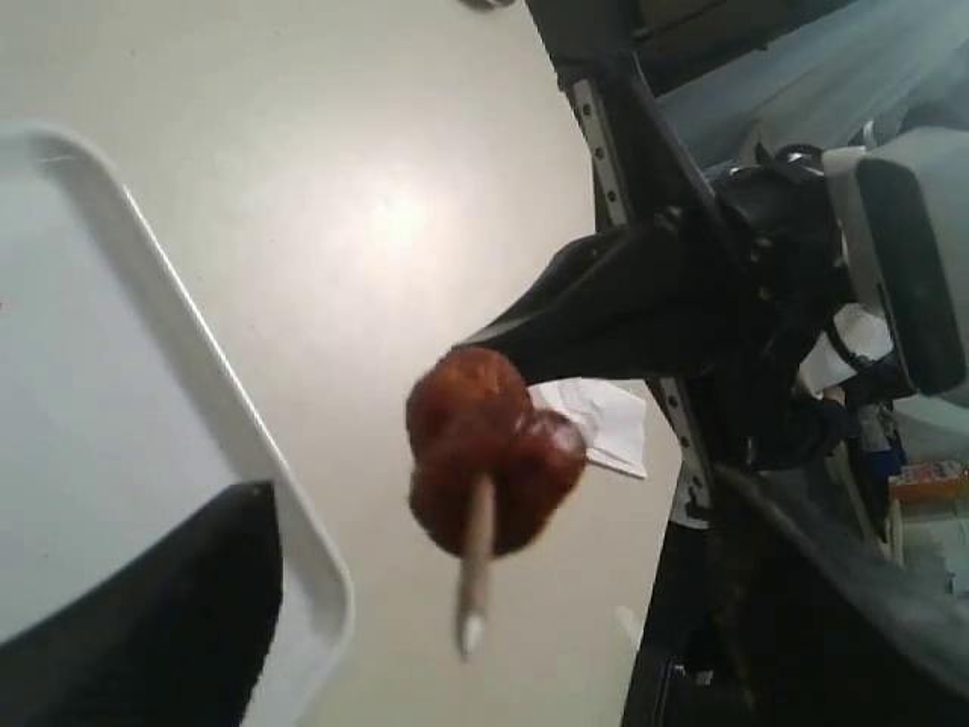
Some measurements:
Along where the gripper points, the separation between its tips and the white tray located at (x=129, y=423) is 6.4 inches.
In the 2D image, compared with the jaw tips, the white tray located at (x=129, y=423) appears higher.
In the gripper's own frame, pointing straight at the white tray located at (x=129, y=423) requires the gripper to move down.
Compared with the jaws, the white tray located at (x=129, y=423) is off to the left.
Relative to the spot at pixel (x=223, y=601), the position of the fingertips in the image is higher.
